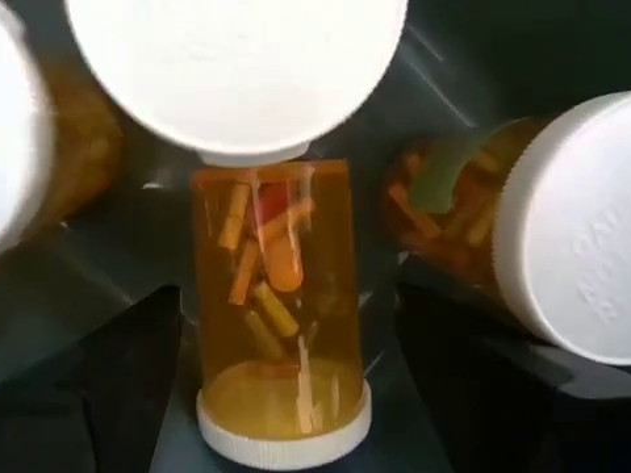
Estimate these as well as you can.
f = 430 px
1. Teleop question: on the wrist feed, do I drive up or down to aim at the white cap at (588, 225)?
up
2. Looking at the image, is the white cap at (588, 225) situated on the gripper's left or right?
right
